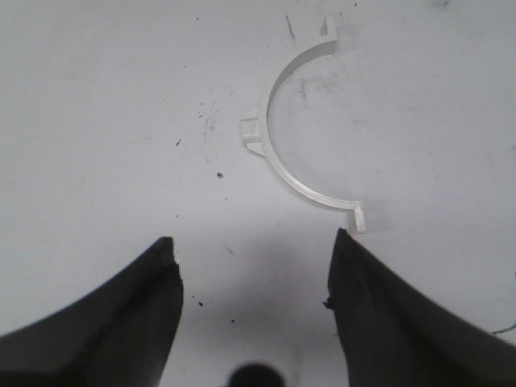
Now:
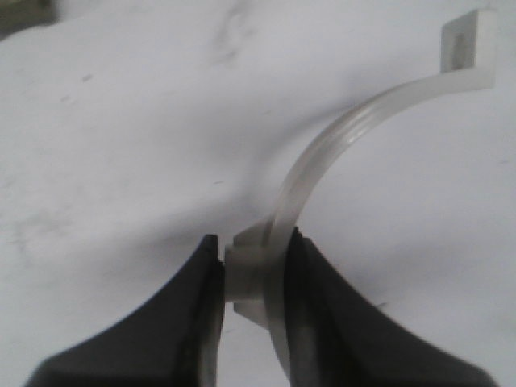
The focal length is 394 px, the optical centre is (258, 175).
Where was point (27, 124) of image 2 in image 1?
[316, 22]
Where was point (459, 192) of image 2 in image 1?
out of view
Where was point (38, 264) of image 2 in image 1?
[308, 106]
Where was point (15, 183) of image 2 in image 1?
[303, 55]
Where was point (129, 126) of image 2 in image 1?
[379, 32]
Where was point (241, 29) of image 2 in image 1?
out of view
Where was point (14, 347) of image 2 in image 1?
[282, 158]
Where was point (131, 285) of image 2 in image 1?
[365, 130]
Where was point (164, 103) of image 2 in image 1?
[403, 21]
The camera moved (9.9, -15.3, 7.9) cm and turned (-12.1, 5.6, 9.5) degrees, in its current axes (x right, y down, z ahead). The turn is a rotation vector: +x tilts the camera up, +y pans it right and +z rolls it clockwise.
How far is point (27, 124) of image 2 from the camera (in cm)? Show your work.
Match in image 1: (316, 22)
Lens distortion: small
Without the rotation = (316, 22) rotated by (12.1, -5.6, -9.5) degrees = (245, -88)
Disparity in x = 245 − 27 = 218 px
Pixels from centre = 245 − 258 = -13 px
Depth = (focal length × move right − pixels from centre × move ahead) / disparity = (394 × 9.9 − (-13) × 7.9) / 218 = (3900.6 − (-102.7)) / 218 = 4003.3 / 218 = 18.4 cm
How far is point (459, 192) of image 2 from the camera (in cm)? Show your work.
Match in image 1: out of view, so can't triangulate
Depth ≈ 19.9 cm
